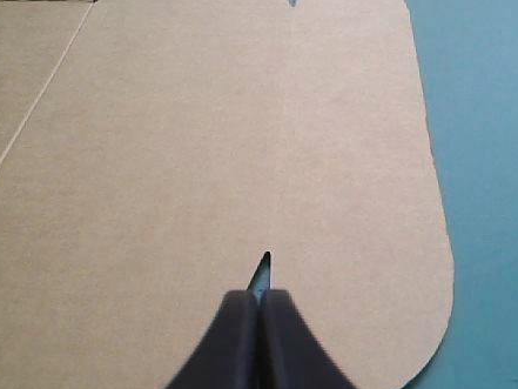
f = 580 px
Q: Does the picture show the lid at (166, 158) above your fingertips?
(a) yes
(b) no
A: a
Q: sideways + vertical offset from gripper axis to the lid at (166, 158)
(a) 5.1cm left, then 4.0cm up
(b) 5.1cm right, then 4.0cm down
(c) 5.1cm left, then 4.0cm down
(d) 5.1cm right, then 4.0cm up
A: c
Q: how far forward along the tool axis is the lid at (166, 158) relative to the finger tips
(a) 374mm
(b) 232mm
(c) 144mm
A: b
